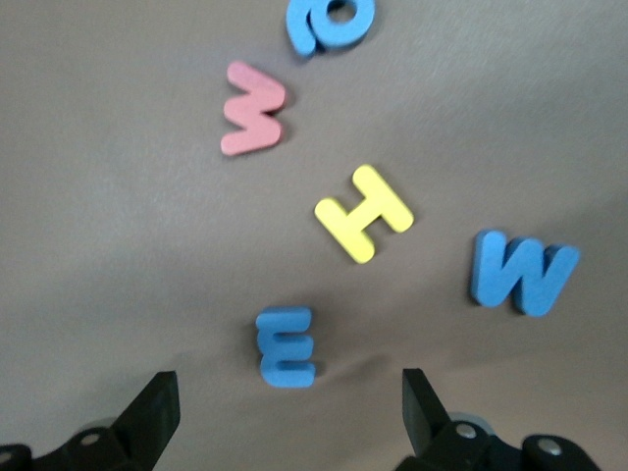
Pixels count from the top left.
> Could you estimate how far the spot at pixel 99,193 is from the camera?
17.0 centimeters
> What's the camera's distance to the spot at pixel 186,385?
18.4 centimeters
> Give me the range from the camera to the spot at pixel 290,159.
15.9 centimeters
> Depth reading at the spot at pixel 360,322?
17.0 centimeters
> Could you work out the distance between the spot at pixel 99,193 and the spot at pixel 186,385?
9.9 centimeters
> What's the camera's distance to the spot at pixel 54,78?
16.2 centimeters
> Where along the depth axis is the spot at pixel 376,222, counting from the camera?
16.1 centimeters
